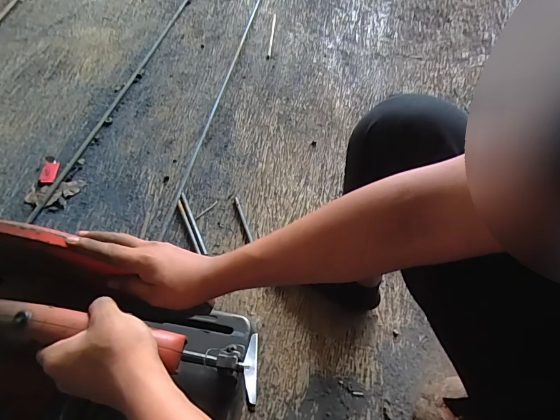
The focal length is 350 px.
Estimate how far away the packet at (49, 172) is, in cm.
94.7
